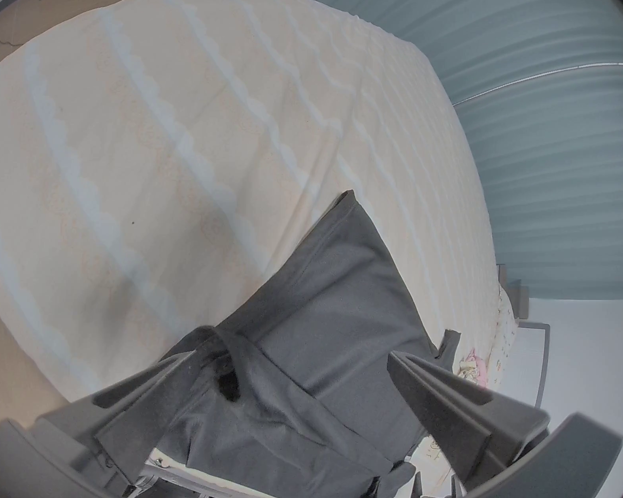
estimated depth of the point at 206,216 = 5.2 in
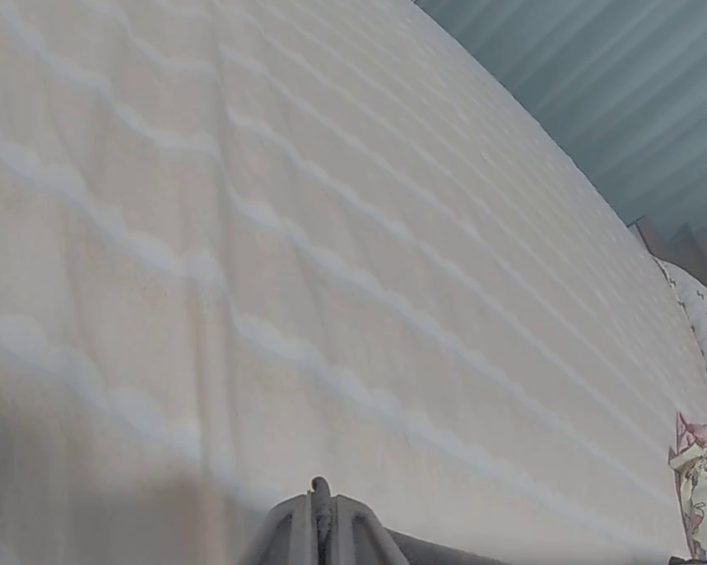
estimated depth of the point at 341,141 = 14.6 in
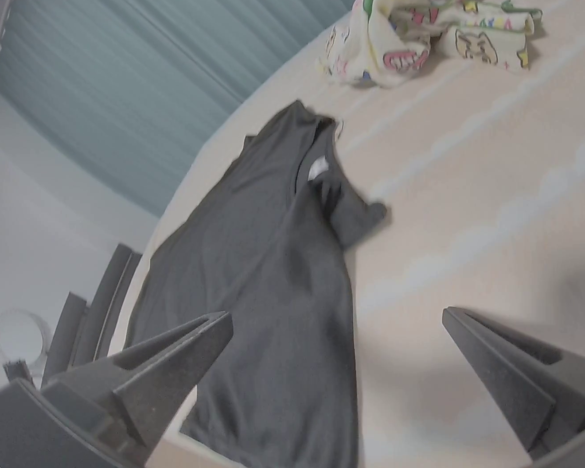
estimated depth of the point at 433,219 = 4.6 in
